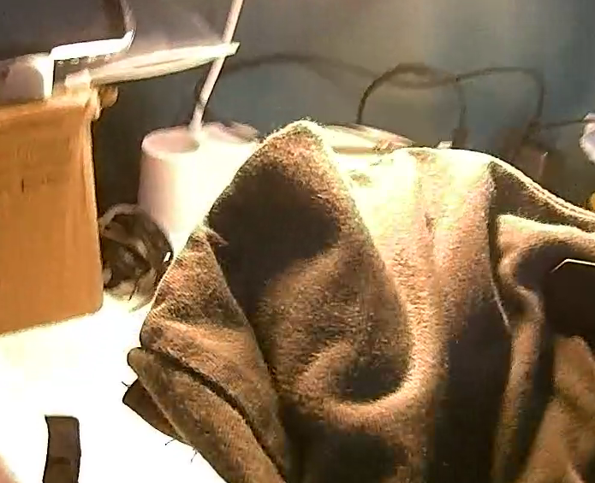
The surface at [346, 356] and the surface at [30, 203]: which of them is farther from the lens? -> The surface at [30, 203]
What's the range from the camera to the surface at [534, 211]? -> 5.3 in
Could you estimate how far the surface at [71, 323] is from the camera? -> 11.1 in
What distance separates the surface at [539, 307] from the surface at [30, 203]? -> 9.1 in
